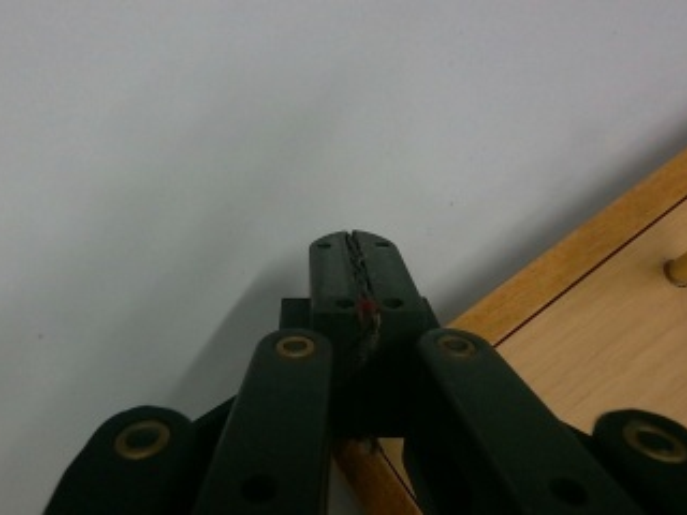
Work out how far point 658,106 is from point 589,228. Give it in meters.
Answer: 0.06
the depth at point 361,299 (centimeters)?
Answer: 8
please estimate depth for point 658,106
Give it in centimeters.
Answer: 15
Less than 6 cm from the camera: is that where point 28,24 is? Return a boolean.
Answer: false
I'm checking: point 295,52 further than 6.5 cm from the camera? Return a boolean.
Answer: true
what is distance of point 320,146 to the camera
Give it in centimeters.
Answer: 14
